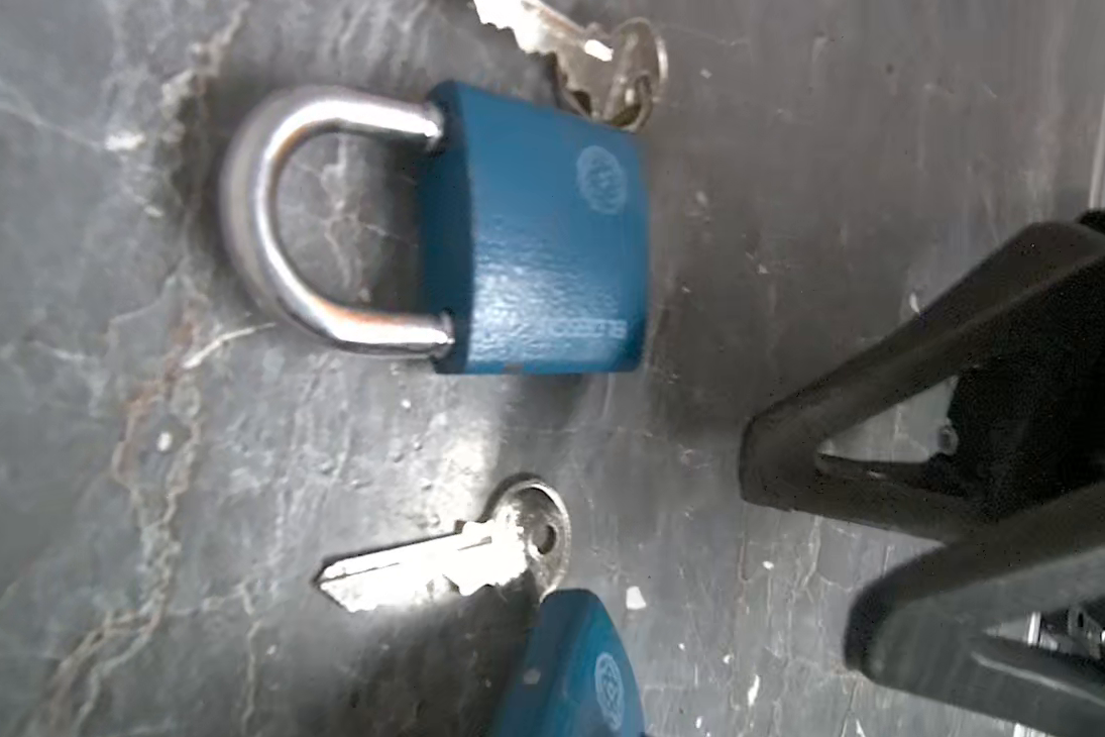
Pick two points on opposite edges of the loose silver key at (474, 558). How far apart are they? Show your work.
Physical size ~ 3.8 cm
Edges: (353, 612), (568, 518)
Apparent size = sqrt((568 - 353)**2 + (612 - 518)**2) = 235 px
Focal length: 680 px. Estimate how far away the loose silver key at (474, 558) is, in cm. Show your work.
Depth = focal length * physical size / apparent size = 680 * 3.8 / 235 = 11.0 cm
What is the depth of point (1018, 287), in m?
0.123
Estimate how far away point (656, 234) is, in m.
0.133
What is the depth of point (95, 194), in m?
0.074
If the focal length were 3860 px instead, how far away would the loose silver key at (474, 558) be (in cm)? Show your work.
Depth = focal length * physical size / apparent size = 3860 * 3.8 / 235 = 62.4 cm
